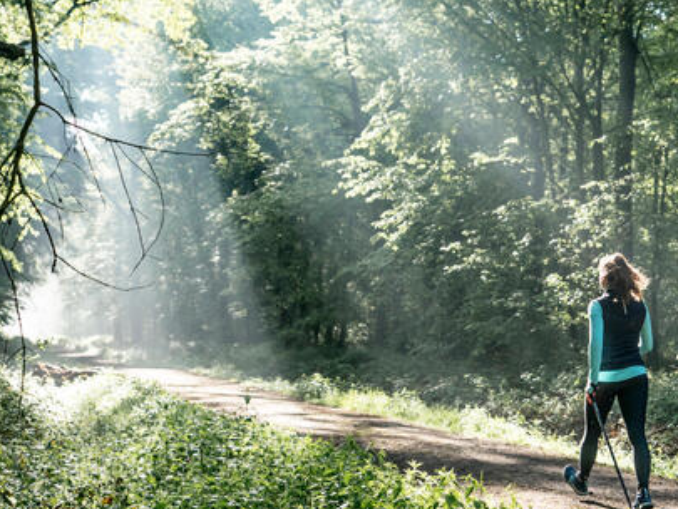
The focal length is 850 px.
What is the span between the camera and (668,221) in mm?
22796

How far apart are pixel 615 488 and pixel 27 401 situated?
763 centimetres

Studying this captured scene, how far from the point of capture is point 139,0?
20027mm

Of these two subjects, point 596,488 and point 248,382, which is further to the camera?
point 248,382

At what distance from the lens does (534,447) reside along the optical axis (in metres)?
11.8

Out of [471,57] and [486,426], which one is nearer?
[486,426]

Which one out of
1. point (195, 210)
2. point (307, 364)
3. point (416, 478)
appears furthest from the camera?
point (195, 210)

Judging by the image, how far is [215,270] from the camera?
43.9 m

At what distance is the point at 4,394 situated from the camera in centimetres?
1118

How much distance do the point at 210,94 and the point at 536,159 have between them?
47.0ft

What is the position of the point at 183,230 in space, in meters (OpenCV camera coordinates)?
(-8.27, -1.32, 46.32)

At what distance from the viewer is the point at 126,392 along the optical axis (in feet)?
53.3

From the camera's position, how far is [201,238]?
4536cm

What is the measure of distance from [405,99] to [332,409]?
10.3m

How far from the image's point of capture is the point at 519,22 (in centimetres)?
2047

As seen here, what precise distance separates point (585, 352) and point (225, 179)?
23.0 meters

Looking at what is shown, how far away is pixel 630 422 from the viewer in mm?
7266

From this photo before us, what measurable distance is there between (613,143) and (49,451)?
17252mm

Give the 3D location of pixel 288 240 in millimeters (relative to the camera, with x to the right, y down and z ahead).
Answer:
(-1842, -542, 32112)

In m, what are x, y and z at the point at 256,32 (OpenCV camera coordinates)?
(-4.18, -11.47, 44.15)

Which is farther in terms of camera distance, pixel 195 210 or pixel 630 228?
pixel 195 210

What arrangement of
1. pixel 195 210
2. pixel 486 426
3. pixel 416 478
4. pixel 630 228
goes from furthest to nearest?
pixel 195 210 → pixel 630 228 → pixel 486 426 → pixel 416 478

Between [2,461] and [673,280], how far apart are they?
2172 centimetres
